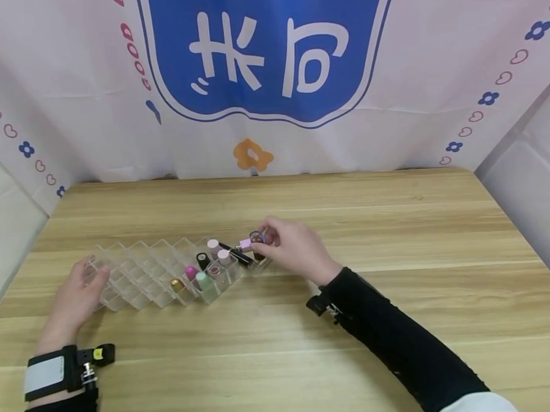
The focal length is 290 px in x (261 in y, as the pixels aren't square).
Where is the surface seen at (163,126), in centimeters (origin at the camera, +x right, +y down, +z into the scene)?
(-22.9, -18.1, 59.5)

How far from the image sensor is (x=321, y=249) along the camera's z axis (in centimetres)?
43.2

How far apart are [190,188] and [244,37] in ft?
1.25

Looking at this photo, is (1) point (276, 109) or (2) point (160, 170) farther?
(2) point (160, 170)

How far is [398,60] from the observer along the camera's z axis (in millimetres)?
535

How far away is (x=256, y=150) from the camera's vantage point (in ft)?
2.15

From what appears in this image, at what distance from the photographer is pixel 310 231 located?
446 mm

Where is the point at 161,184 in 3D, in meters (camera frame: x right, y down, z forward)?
(-0.274, -0.057, 0.702)

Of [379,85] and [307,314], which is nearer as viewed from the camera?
[307,314]

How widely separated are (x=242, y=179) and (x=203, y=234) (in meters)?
0.20

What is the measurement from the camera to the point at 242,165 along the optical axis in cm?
69.3

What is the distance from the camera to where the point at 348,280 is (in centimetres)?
40.0

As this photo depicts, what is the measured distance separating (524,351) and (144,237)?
26.76 inches

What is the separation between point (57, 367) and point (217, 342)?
20.3cm

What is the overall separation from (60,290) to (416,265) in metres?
0.60

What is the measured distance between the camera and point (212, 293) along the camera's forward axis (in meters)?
0.49

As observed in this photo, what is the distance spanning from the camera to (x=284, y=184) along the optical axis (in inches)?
27.87

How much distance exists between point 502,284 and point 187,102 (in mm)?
682

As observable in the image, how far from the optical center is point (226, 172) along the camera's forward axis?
712mm

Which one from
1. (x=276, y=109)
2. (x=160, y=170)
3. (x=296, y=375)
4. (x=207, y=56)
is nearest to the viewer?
(x=296, y=375)

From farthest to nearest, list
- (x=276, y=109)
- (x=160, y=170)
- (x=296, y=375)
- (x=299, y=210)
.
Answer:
(x=160, y=170) > (x=299, y=210) > (x=276, y=109) > (x=296, y=375)

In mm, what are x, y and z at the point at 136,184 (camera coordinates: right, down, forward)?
(-340, -58, 710)
